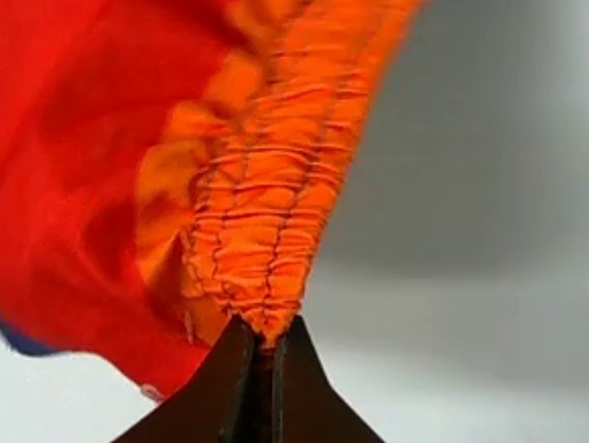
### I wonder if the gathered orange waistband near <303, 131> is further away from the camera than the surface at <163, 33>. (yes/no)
No.

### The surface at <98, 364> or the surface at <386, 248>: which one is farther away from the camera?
surface at <98, 364>

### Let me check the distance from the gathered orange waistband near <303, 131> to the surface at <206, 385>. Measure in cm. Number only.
6

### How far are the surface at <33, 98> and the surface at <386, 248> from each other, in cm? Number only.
18

